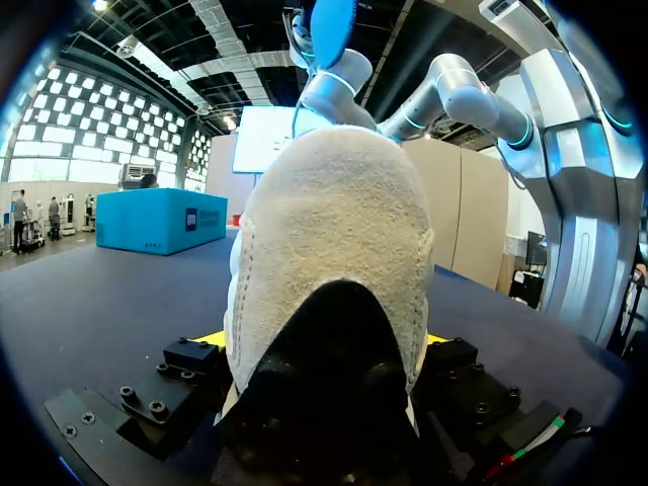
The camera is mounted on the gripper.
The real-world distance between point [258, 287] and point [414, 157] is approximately 243cm.
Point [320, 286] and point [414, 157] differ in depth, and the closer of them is point [320, 286].
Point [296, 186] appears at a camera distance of 7cm.
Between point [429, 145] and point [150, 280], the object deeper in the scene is point [429, 145].
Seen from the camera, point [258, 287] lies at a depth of 6cm.
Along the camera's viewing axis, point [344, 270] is 6cm out.
